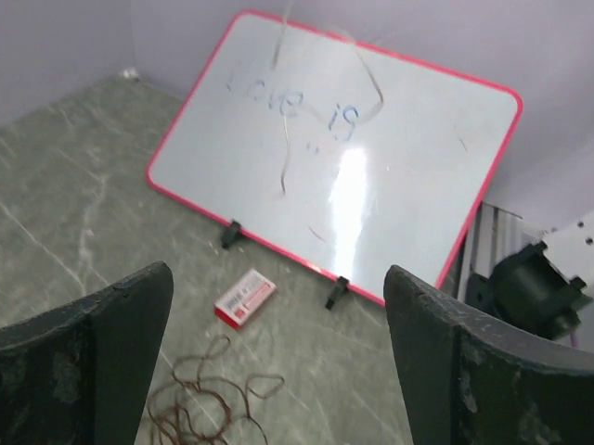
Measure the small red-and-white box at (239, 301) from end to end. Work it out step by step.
True span ≈ 7.1 cm
Opposite edges: (223, 320), (264, 276)
Span in the image = √((264 − 223)² + (320 − 276)²) = 60 px
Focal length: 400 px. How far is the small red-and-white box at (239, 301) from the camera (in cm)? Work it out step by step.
Depth = focal length × true span ÷ span in the image = 400 × 7.1 ÷ 60 = 47.3 cm
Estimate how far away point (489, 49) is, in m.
0.558
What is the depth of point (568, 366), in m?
0.058
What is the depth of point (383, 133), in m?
0.499
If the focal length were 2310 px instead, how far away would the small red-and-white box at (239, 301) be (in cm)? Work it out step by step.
Depth = focal length × true span ÷ span in the image = 2310 × 7.1 ÷ 60 = 273.4 cm
